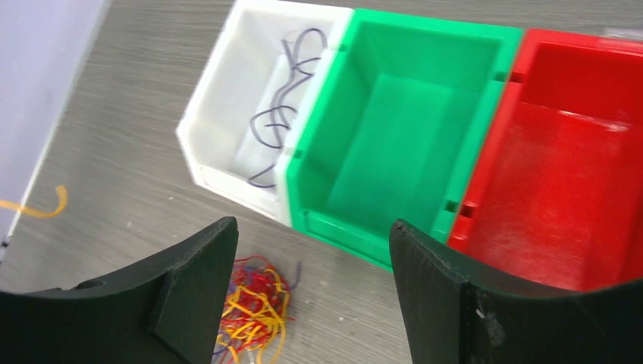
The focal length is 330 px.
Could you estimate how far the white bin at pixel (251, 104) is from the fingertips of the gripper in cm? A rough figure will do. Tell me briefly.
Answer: 24 cm in a straight line.
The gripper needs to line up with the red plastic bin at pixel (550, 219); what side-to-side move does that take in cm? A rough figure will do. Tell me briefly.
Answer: 18 cm to the right, more or less.
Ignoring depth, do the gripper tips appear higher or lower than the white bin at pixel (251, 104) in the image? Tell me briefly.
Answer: In the image, the gripper tips appear lower than the white bin at pixel (251, 104).
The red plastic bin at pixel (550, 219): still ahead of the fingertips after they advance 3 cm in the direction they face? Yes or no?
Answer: Yes.
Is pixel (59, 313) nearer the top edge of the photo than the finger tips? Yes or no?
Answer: No.
